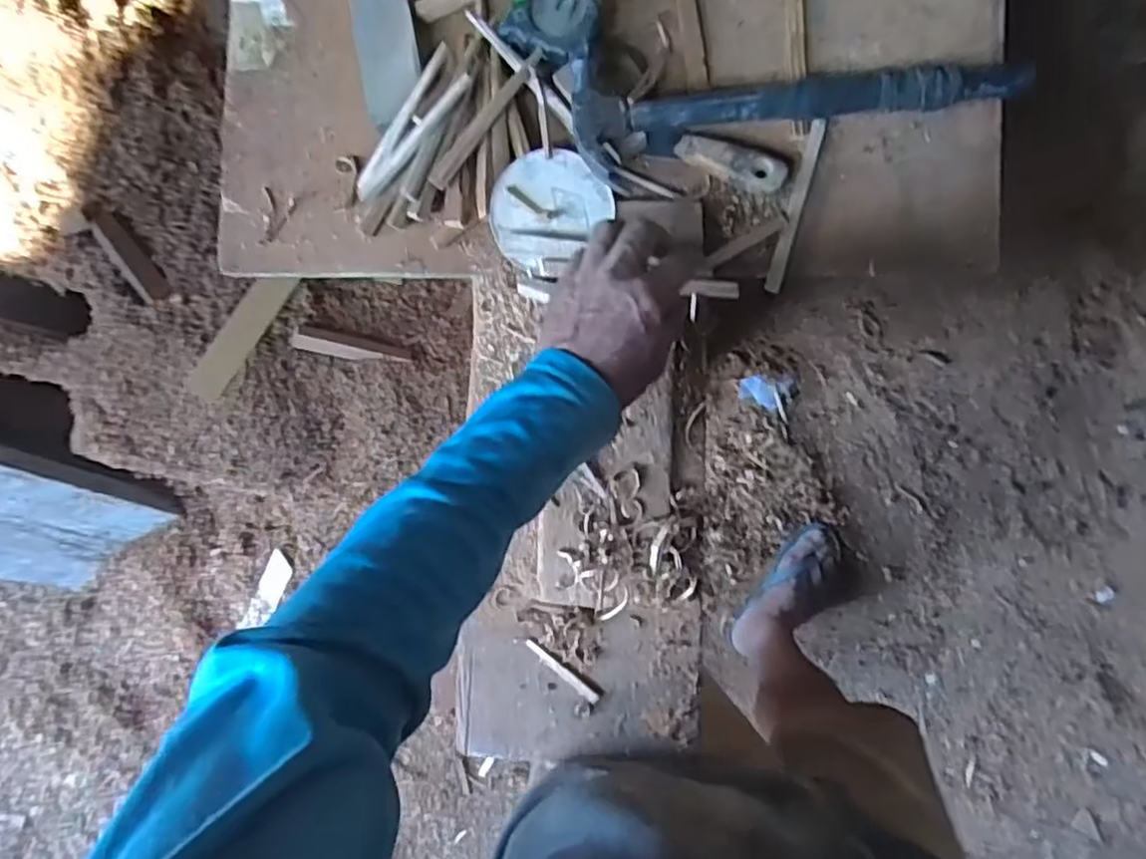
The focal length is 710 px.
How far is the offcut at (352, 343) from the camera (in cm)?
102.1
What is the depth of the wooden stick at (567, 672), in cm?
58.4
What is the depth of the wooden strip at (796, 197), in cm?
54.9
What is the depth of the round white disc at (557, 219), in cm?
55.8
